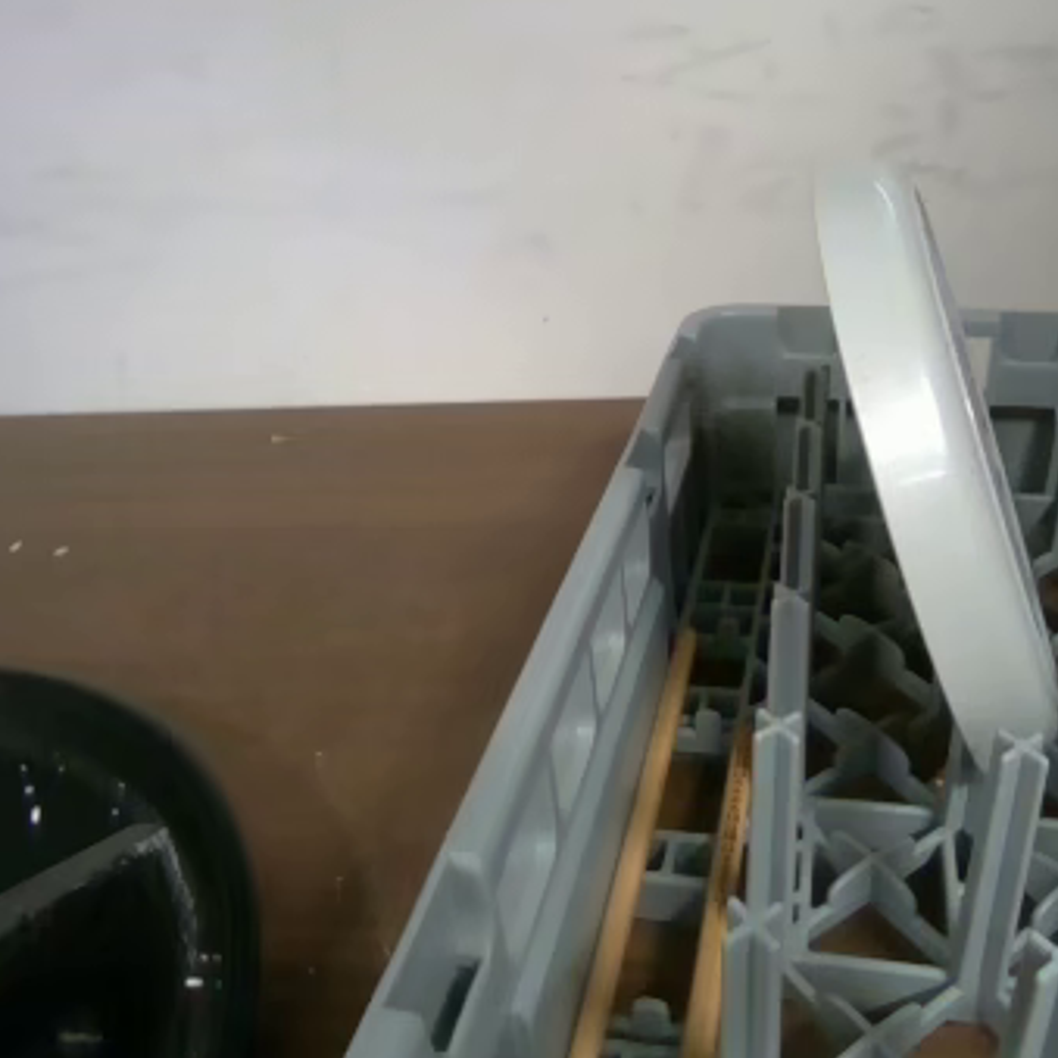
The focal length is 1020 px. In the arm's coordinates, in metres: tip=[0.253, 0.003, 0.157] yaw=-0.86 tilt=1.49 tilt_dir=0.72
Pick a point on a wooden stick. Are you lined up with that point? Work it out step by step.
Wooden stick: pixel (597, 997)
Spot straight below the gripper: below the image
Gap right in the image ≈ -0.023 m
Gap up in the image ≈ 0.093 m
Image right, in the arm's axes = (cos(yaw), sin(yaw)) = (cos(-0.86), sin(-0.86)) = (0.652, -0.758)
Image up, in the arm's axes = (-sin(yaw), cos(yaw)) = (0.758, 0.652)
Move = gap right × image right + gap up × image up = -0.023 × (0.652, -0.758) + 0.093 × (0.758, 0.652) = (0.055, 0.078) m
Target = tip + move = (0.253, 0.003) + (0.055, 0.078) = (0.308, 0.081) m
Length of the move = √(0.055² + 0.078²) = 0.095 m
Lined up (within 0.02 m)? 0.095 ≥ 0.02, so no
